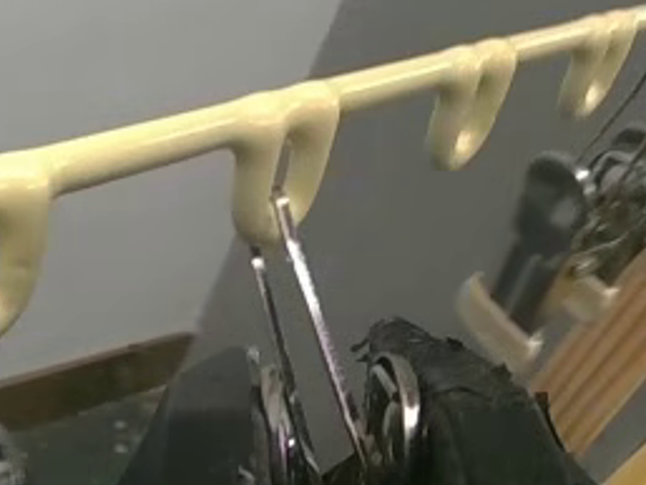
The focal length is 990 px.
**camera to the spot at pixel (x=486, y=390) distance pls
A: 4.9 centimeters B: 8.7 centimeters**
B

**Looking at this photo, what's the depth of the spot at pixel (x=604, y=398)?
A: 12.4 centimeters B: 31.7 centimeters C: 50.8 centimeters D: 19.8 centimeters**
C

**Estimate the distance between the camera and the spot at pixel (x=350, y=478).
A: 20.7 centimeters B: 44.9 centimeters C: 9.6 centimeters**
C

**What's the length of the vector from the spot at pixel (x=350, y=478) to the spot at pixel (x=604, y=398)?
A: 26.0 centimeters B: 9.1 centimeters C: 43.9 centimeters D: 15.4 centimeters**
C

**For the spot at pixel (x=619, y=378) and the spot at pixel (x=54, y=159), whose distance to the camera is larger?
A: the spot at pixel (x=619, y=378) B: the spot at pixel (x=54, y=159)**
A

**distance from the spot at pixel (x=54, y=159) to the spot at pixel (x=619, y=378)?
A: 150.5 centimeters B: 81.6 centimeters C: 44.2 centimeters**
C

